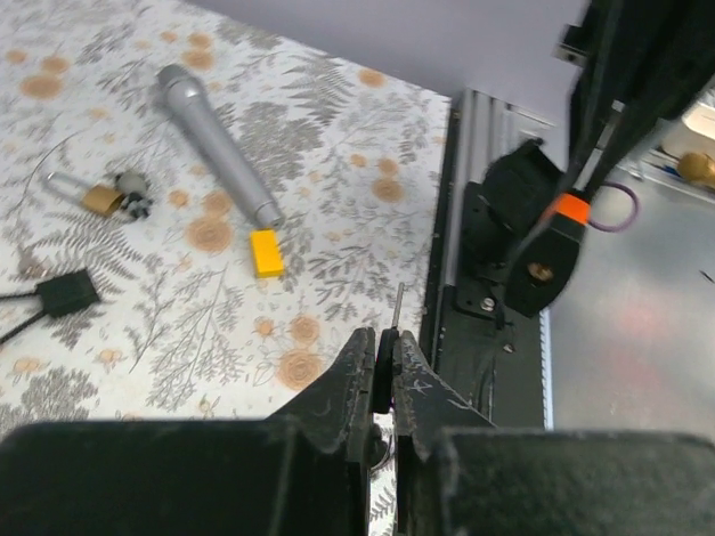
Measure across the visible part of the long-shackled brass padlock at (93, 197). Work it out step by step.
Actual size ~ 8.0 cm
Endpoints: (46, 181), (119, 206)
Size in the image = sqrt((119 - 46)**2 + (206 - 181)**2) = 77 px
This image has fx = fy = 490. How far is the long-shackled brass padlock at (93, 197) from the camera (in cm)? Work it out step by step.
Distance = focal length * actual size / size in the image = 490 * 8.0 / 77 = 50.9 cm
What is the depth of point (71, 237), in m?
0.458
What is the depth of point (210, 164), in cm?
55.1
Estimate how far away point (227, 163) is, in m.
0.526
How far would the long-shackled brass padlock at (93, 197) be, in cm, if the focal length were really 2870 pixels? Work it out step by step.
Distance = focal length * actual size / size in the image = 2870 * 8.0 / 77 = 298.2 cm
